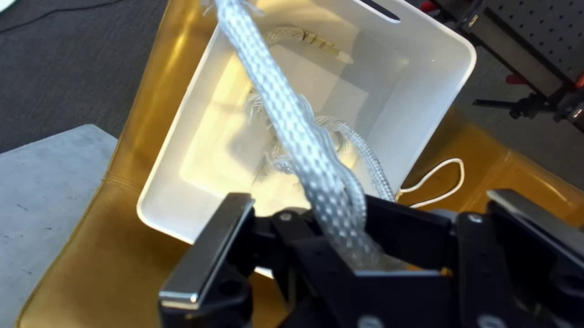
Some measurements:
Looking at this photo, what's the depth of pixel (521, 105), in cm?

Around 67.9 cm.

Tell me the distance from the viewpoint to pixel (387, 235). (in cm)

Around 14.4 cm.

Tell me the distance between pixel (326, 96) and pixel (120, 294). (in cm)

Around 41.0 cm.

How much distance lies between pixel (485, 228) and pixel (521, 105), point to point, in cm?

Around 70.7 cm.

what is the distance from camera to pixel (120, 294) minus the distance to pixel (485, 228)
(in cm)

Around 29.7 cm.

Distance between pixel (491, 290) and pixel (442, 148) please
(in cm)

Around 57.7 cm.

